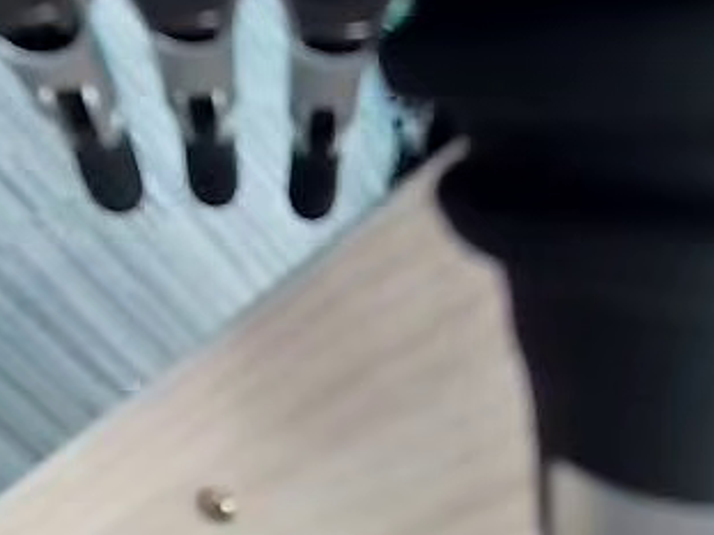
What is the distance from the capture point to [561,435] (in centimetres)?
6.2

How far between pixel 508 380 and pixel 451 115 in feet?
0.181

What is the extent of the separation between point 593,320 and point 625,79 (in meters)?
0.017

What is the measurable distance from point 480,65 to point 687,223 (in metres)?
0.018

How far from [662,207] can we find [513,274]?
12 mm

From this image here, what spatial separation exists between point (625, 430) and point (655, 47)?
0.028m

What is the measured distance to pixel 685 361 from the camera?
0.052 metres

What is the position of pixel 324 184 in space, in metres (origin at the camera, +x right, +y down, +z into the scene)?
(-0.009, -0.022, 0.190)

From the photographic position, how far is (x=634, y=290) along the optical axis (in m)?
0.052

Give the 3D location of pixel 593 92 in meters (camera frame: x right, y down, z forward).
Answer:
(0.015, -0.011, 0.049)

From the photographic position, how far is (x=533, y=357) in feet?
0.202

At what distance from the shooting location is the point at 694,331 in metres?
0.051

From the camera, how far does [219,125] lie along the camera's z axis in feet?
0.605

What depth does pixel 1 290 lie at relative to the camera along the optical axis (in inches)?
38.20

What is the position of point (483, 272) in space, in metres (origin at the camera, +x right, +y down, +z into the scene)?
(0.017, 0.001, 0.100)

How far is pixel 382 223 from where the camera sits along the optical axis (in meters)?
0.103

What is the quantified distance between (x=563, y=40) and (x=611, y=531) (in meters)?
0.039

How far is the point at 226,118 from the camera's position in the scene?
184mm
